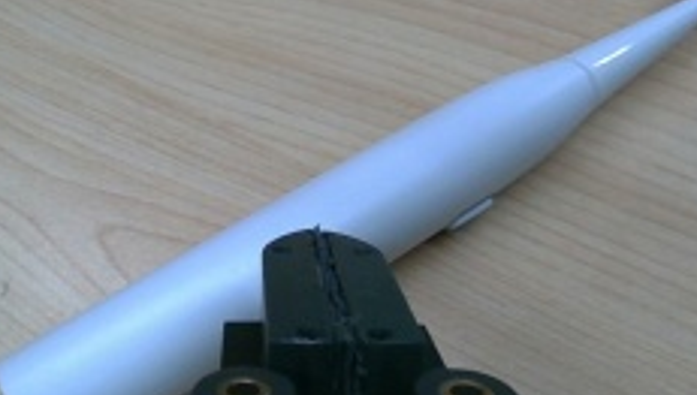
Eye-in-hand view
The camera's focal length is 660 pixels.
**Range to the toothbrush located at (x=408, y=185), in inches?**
The camera is 5.8 inches from the toothbrush located at (x=408, y=185).

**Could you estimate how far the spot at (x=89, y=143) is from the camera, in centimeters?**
17.3 centimeters.

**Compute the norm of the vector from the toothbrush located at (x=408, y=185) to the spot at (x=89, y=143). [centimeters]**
About 8.8 centimeters apart.

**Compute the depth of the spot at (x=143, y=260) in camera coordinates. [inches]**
It's 6.1 inches away.

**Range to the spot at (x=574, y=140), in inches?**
Estimated at 7.1 inches.

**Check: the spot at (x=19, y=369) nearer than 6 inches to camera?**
Yes

